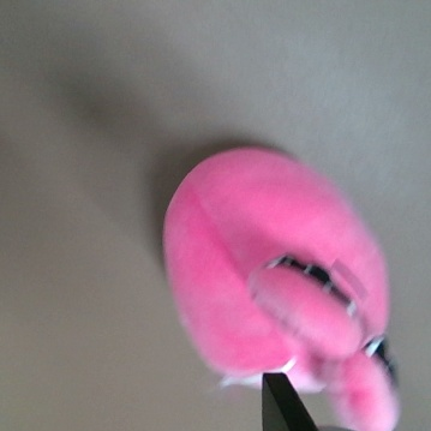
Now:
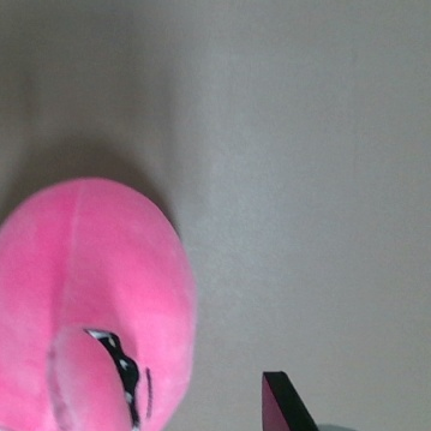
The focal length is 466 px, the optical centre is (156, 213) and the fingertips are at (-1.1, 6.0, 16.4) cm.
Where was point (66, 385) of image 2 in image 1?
[275, 305]
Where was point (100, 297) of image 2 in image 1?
[260, 239]
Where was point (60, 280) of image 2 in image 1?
[225, 248]
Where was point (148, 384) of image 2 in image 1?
[342, 271]
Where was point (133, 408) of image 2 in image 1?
[337, 292]
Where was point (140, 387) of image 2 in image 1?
[335, 276]
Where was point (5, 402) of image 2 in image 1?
[255, 353]
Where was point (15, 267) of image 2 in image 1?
[191, 263]
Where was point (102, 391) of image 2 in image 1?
[302, 293]
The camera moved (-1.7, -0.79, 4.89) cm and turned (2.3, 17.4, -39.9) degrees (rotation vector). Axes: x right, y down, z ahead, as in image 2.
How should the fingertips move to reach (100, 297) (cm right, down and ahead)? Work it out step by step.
Same point in image 1: (260, 239)
Lens distortion: small
Corrected for the turn = (260, 239) rotated by (-2.3, -17.4, 39.9) degrees = (81, 269)
Parallax in y = 269 − 297 = -28 px
Pixels from centre = 269 − 213 = 56 px
Depth = (focal length × move down − pixels from centre × move ahead) ÷ parallax = (466 × (-0.79) − 56 × 4.89) ÷ (-28) = (-368.14 − 273.84) ÷ (-28) = -641.98 ÷ (-28) = 22.9 cm
Right of the camera = (x − centre x) × depth ÷ focal length = (100 − 156) × 22.9 ÷ 466 = -2.8 cm
Down from the camera = (y − centre y) × depth ÷ focal length = (297 − 213) × 22.9 ÷ 466 = 4.1 cm
From the fingertips = (right, down, depth) − fingertips = (-2.8, 4.1, 22.9) − (-1.1, 6.0, 16.4) = (-1.7, -1.9, 6.5) cm
If I closed now, would that point be between the fingertips? no
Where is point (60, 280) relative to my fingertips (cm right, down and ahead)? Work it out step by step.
Same point in image 1: (225, 248)
Lens distortion: small
Corrected for the turn = (225, 248) rotated by (-2.3, -17.4, 39.9) degrees = (48, 255)
Parallax in y = 255 − 280 = -25 px
Pixels from centre = 255 − 213 = 42 px
Depth = (focal length × move down − pixels from centre × move ahead) ÷ parallax = (466 × (-0.79) − 42 × 4.89) ÷ (-25) = (-368.14 − 205.38) ÷ (-25) = -573.52 ÷ (-25) = 22.9 cm
Right of the camera = (x − centre x) × depth ÷ focal length = (60 − 156) × 22.9 ÷ 466 = -4.7 cm
Down from the camera = (y − centre y) × depth ÷ focal length = (280 − 213) × 22.9 ÷ 466 = 3.3 cm
From the fingertips = (right, down, depth) − fingertips = (-4.7, 3.3, 22.9) − (-1.1, 6.0, 16.4) = (-3.6, -2.7, 6.5) cm
If I closed now, would that point be between the fingertips? no
